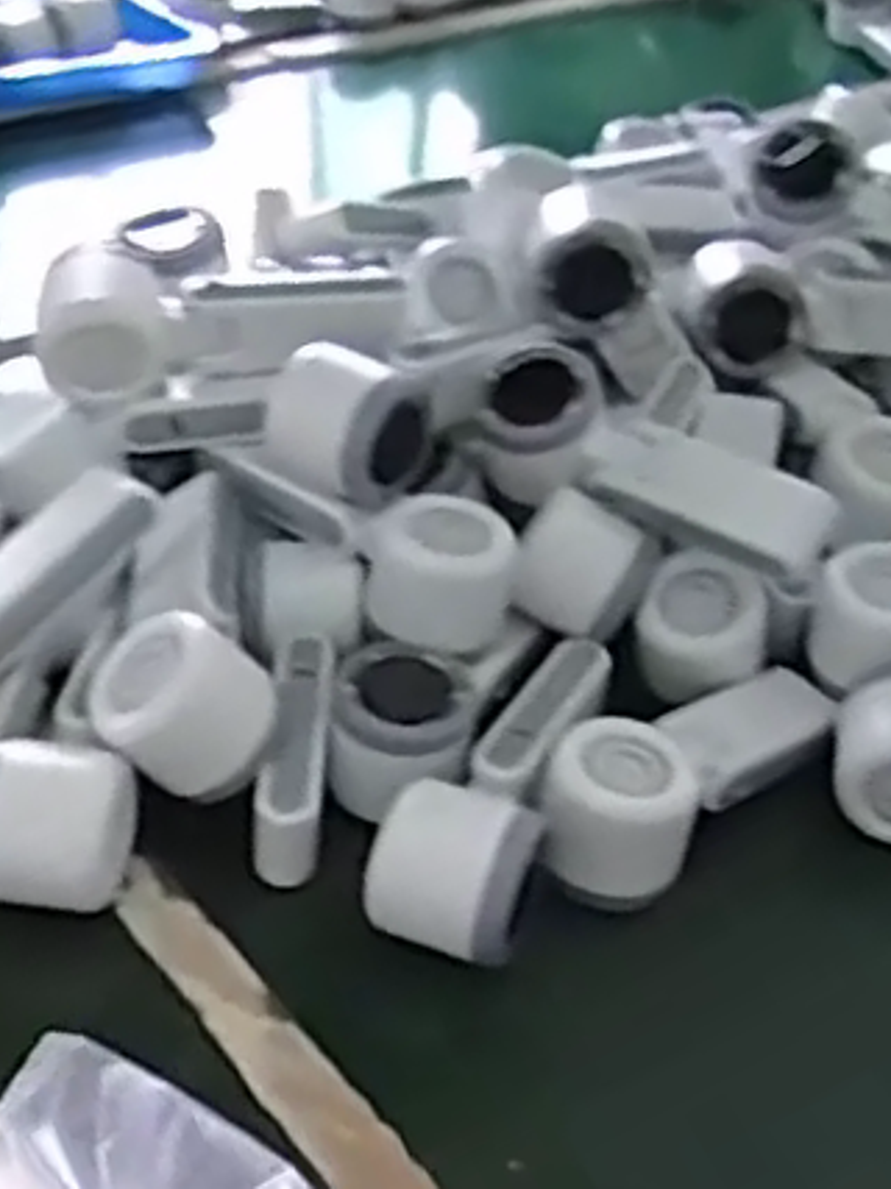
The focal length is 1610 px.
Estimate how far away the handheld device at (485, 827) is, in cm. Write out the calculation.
Endpoints: (571, 638), (451, 958)
Real span ≈ 13.5 cm
Span in pixels = √((571 - 451)² + (958 - 638)²) = 342 px
Distance from the camera = focal length × real span / span in pixels = 1610 × 13.5 / 342 = 63.6 cm
